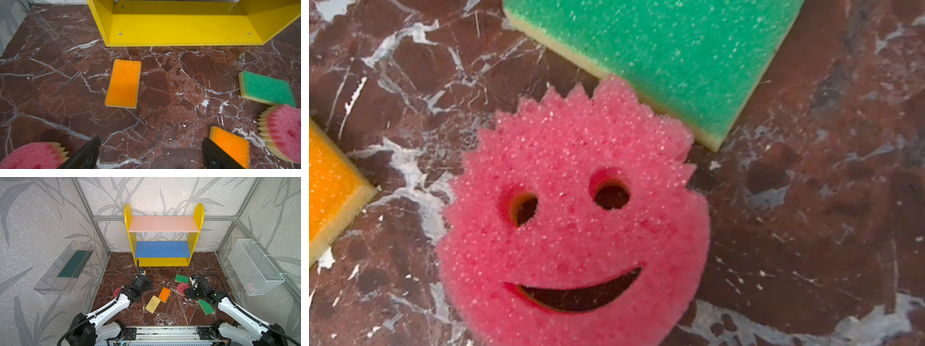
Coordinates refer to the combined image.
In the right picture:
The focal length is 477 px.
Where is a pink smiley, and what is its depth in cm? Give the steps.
Pixel: (569, 234)
Edge pixels: (439, 262), (705, 201)
Size in pixels = sqrt((705 - 439)^2 + (262 - 201)^2) = 273 px
True size: about 10.1 cm
Depth = focal length * true size / size in pixels = 477 * 10.1 / 273 = 17.6 cm
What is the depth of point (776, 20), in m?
0.197
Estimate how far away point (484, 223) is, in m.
0.182
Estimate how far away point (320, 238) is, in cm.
21.6
